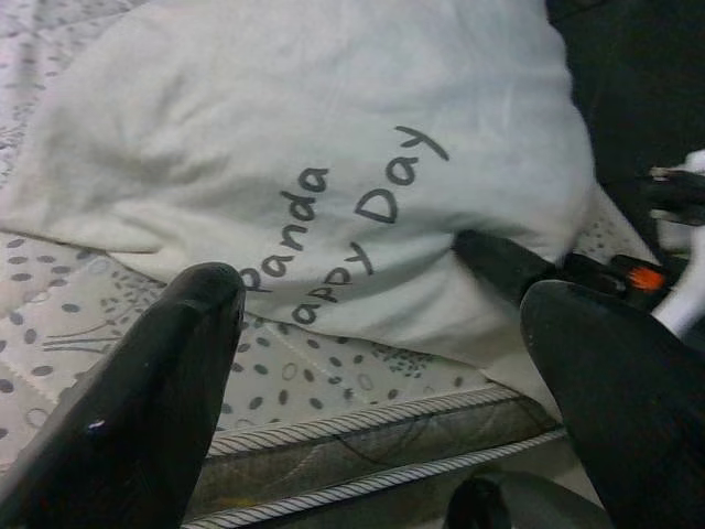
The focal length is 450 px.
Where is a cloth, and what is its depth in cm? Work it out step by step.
Pixel: (312, 143)
Edges: (71, 66), (585, 209)
Size in pixels = √((585 - 71)² + (209 - 66)²) = 534 px
Real size ≈ 29.8 cm
Depth = focal length × real size / size in pixels = 450 × 29.8 / 534 = 25.1 cm
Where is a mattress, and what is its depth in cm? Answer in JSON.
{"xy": [332, 421], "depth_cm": 26.3}
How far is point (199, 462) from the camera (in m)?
0.078
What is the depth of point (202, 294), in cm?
8.2
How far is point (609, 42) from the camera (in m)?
0.540
